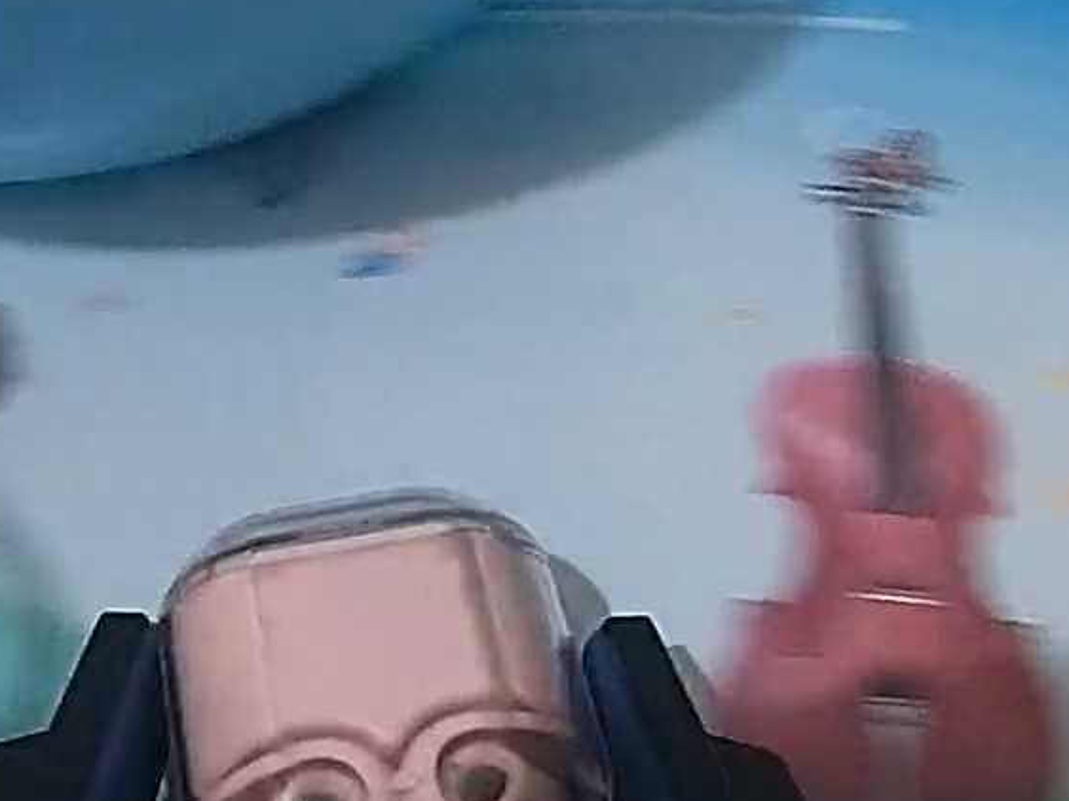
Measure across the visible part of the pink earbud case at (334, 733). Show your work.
Real size: about 3.8 cm
Edges: (173, 744), (588, 716)
Size in pixels = sqrt((588 - 173)^2 + (744 - 716)^2) = 416 px
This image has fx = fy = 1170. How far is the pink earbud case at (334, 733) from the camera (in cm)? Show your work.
Depth = focal length * real size / size in pixels = 1170 * 3.8 / 416 = 10.7 cm
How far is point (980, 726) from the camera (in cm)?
12.1
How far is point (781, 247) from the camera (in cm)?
17.7
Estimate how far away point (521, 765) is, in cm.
9.6
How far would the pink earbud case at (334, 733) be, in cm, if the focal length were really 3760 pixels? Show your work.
Depth = focal length * real size / size in pixels = 3760 * 3.8 / 416 = 34.3 cm
